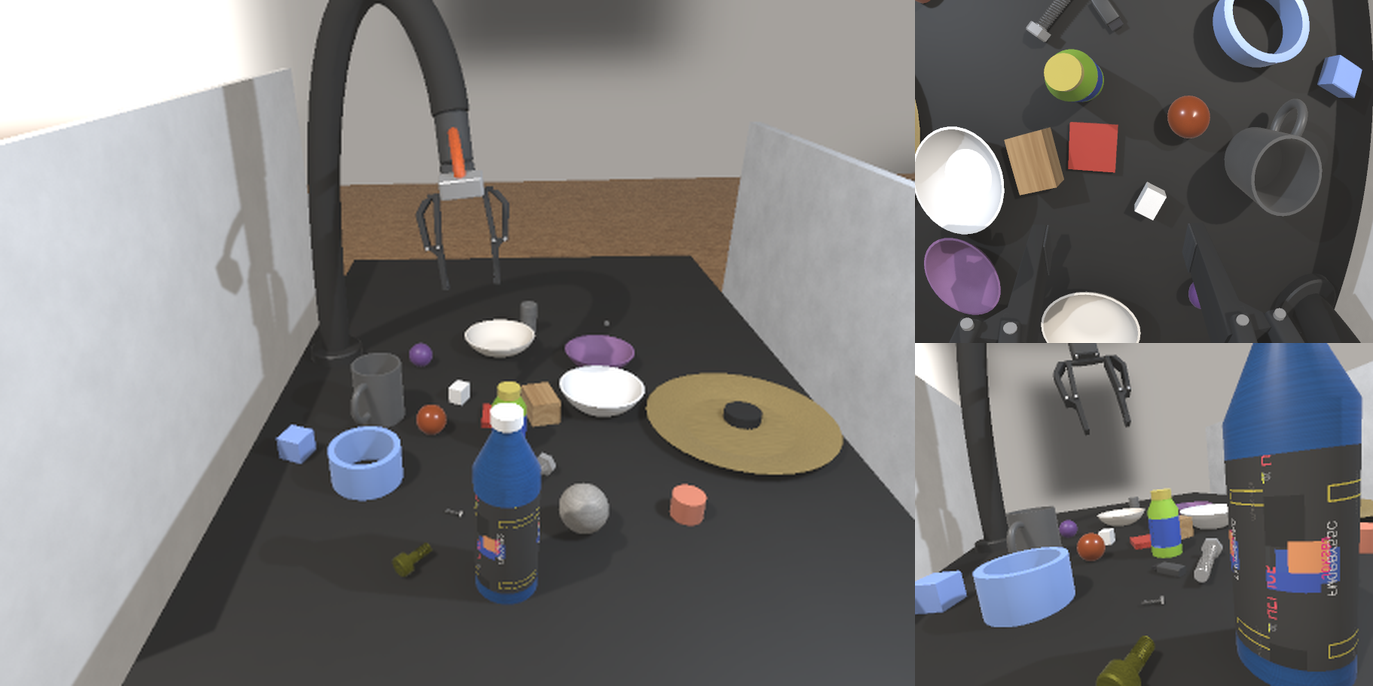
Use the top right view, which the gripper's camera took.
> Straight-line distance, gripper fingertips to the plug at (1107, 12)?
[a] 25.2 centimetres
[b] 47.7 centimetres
[a] 25.2 centimetres
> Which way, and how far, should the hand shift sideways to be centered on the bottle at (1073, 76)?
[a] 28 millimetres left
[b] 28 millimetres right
[a] 28 millimetres left
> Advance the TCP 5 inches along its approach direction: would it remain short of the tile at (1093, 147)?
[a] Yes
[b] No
[a] Yes
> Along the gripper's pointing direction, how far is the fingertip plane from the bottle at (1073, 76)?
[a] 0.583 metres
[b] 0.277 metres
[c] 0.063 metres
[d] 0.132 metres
[d] 0.132 metres
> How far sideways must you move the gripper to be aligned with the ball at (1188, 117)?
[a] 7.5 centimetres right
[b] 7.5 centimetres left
[a] 7.5 centimetres right
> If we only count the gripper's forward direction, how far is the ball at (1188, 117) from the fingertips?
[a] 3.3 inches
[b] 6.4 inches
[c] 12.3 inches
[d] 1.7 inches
[b] 6.4 inches
